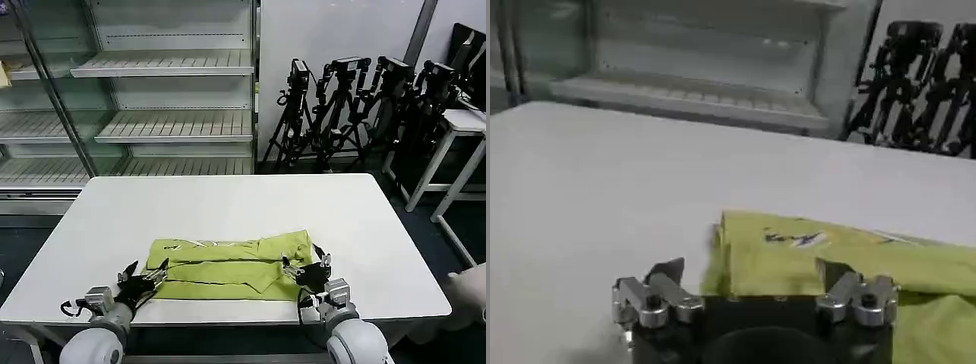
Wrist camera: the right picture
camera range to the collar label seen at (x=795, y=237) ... 29.2 cm
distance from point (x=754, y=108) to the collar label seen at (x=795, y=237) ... 86.3 cm
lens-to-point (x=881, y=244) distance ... 29.2 cm
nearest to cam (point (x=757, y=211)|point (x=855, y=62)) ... point (x=757, y=211)
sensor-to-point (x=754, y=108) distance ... 110.2 cm
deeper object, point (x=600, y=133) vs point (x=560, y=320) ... point (x=600, y=133)
